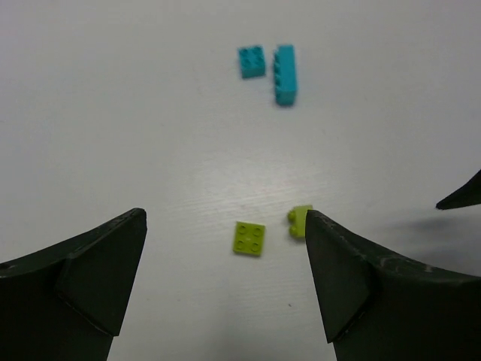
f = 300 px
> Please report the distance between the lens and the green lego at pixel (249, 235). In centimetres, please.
roughly 31.3 centimetres
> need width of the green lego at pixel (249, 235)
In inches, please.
roughly 1.2 inches
